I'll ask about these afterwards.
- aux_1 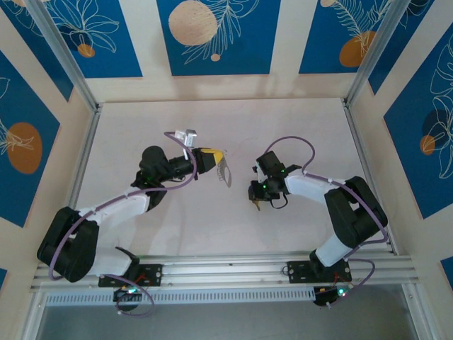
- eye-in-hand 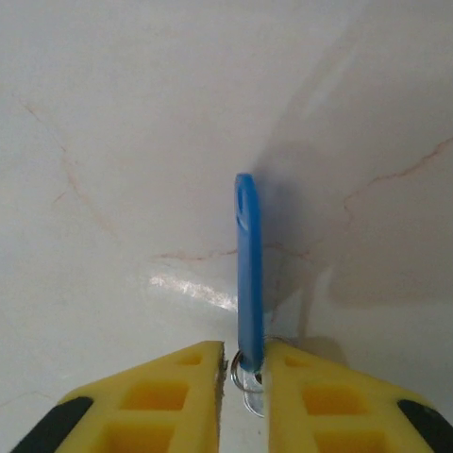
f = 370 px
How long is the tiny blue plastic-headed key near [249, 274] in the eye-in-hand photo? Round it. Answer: 5 cm.
